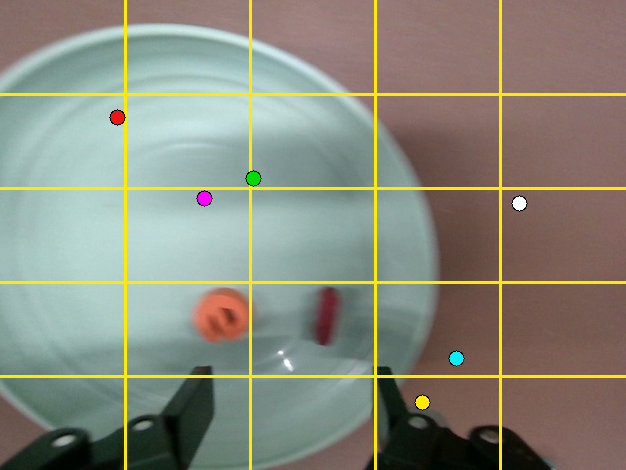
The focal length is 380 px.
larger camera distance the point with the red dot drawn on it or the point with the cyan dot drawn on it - the point with the cyan dot drawn on it
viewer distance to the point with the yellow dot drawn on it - 210 mm
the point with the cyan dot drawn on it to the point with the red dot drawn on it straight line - 195 mm
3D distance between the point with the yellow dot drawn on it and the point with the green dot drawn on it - 153 mm
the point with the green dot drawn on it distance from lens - 158 mm
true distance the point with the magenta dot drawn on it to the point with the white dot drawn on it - 142 mm
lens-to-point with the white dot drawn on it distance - 174 mm
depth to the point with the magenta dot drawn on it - 160 mm
